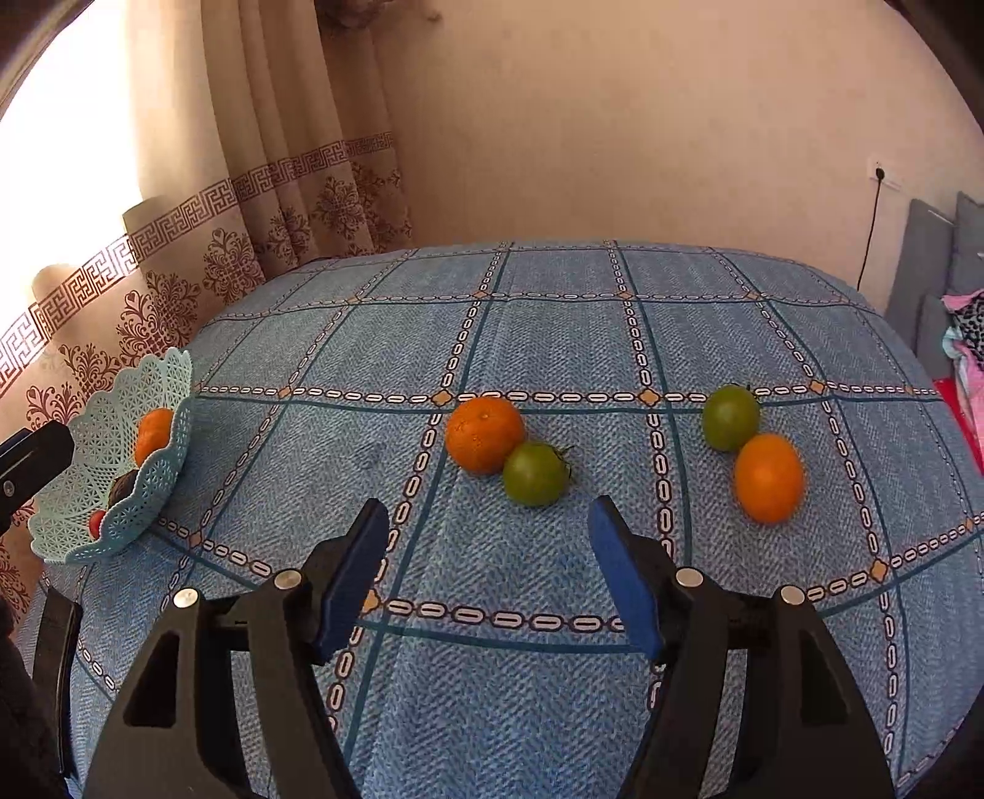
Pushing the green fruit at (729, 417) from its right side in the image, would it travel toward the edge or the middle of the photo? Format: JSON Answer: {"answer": "the middle"}
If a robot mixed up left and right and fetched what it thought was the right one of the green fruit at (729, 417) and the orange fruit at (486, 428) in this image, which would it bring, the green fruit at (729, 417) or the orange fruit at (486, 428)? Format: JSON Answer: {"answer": "the orange fruit"}
